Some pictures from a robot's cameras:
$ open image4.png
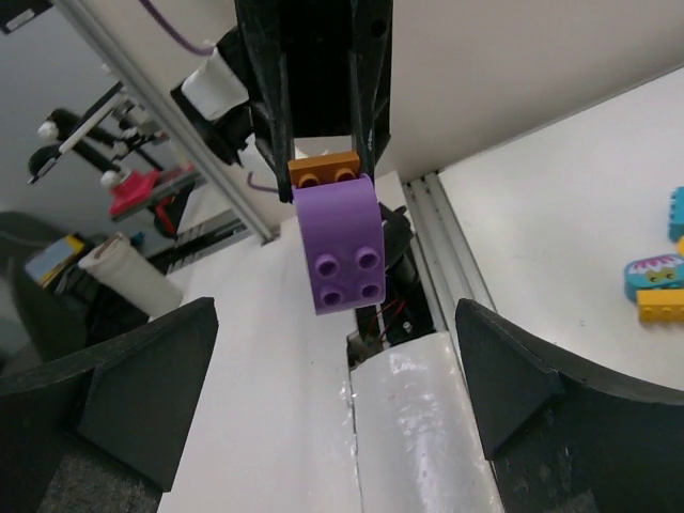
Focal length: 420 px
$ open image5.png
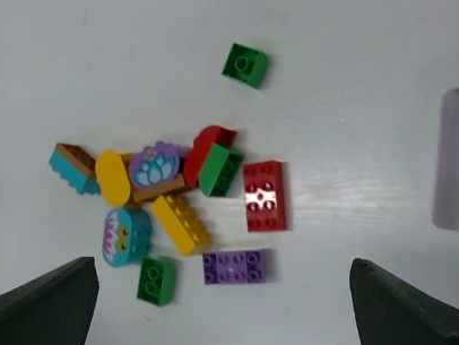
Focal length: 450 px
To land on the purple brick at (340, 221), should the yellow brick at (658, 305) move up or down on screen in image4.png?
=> up
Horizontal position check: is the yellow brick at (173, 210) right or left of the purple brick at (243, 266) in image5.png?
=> left
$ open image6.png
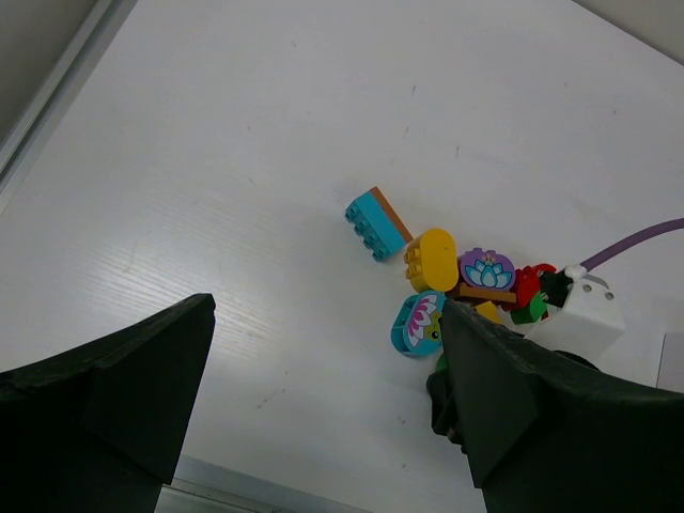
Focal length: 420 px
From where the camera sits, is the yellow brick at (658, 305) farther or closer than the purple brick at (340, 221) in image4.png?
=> farther
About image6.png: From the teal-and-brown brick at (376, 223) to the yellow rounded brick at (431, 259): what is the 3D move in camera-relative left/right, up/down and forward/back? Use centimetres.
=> 5.3 right, 3.4 down and 0.7 forward
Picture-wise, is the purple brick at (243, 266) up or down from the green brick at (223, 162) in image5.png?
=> down
